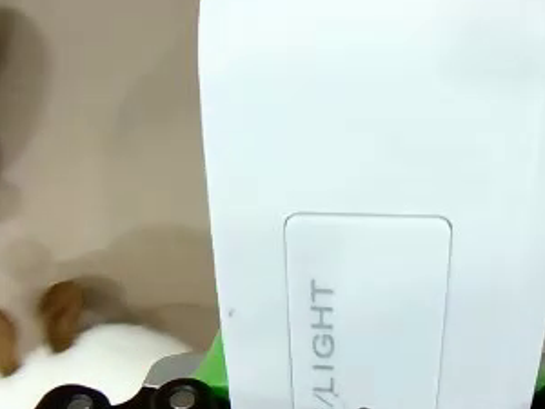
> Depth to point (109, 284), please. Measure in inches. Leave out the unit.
8.7
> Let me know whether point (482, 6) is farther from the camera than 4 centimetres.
yep
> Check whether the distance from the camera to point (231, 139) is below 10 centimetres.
yep
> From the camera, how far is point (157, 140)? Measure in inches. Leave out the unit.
7.9
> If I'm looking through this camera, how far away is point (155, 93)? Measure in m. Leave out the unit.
0.194
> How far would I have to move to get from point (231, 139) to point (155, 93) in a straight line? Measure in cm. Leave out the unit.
11.4
